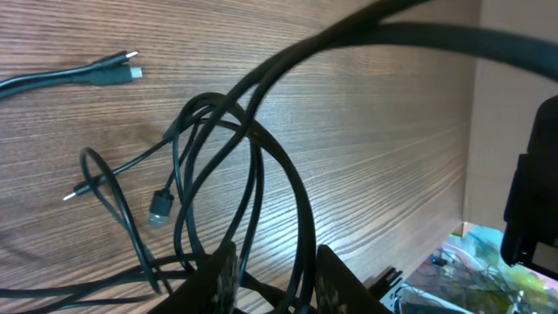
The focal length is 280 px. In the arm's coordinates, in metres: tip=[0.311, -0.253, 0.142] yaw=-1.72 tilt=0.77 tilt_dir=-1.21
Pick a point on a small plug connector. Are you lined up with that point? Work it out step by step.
Small plug connector: at (161, 201)
Spot straight below the gripper: (144, 183)
Gap right in the image: about 0.011 m
Gap up in the image: about -0.015 m
Image right, in the arm's axes = (cos(yaw), sin(yaw)) = (cos(-1.72), sin(-1.72)) = (-0.149, -0.989)
Image up, in the arm's axes = (-sin(yaw), cos(yaw)) = (0.989, -0.149)
Move = gap right * image right + gap up * image up = 0.011 * (-0.149, -0.989) + (-0.015) * (0.989, -0.149) = (-0.016, -0.009) m
Target = tip + move = (0.311, -0.253) + (-0.016, -0.009) = (0.295, -0.262) m
Distance to move = sqrt((-0.016)^2 + (-0.009)^2) = 0.018 m
Lined up (within 0.02 m)? 0.018 < 0.02, so yes
